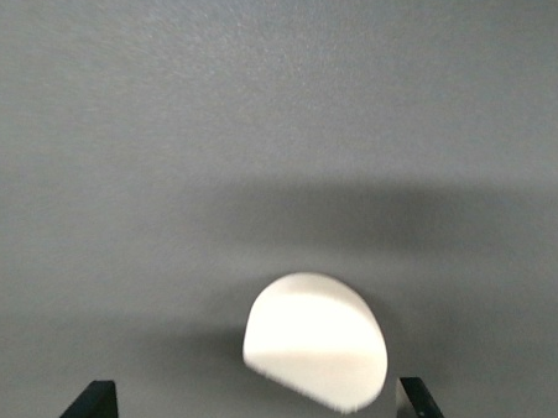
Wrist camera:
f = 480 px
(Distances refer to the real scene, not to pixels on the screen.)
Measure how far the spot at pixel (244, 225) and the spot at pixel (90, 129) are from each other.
7.9 cm
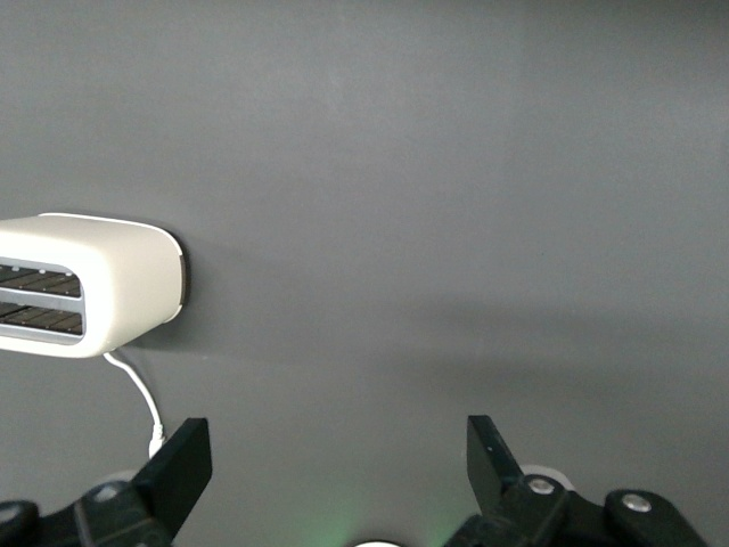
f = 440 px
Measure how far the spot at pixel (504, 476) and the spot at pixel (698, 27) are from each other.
57.8 cm
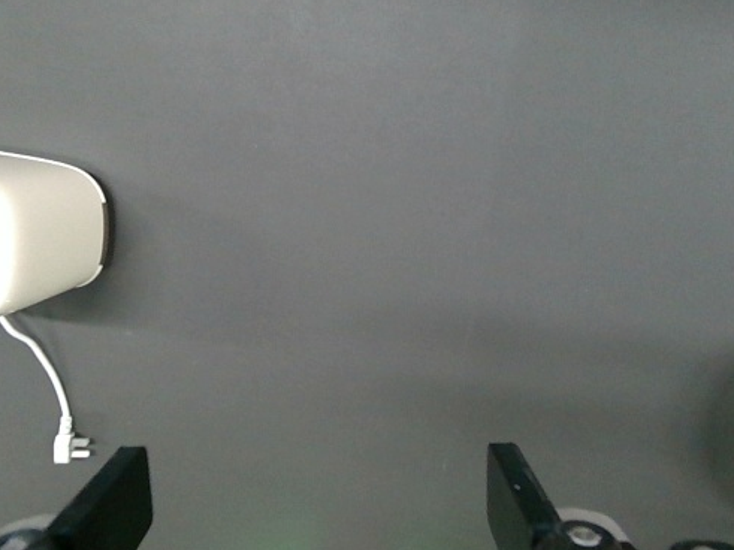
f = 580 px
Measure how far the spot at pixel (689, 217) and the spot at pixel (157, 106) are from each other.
54.8 cm
